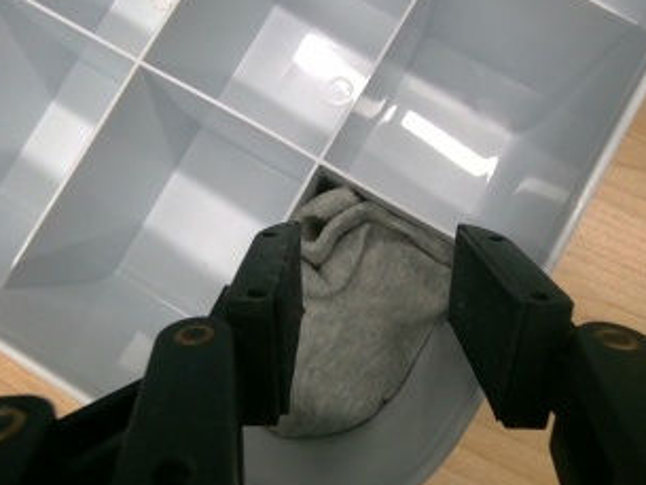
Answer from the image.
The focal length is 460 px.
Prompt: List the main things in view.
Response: Gripper fingers, grey cloth, divided plastic tray, wooden surface

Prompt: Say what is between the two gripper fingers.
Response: It is a bunched-up piece of grey fabric.

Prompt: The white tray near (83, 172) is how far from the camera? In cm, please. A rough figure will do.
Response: Close to 14 cm.

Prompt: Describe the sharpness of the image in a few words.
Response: Slightly soft and grainy

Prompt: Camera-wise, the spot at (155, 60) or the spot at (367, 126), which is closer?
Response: It looks like the spot at (155, 60) is nearer.

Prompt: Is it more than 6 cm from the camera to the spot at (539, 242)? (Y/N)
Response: Y

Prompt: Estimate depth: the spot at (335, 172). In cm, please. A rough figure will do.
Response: 13 cm.

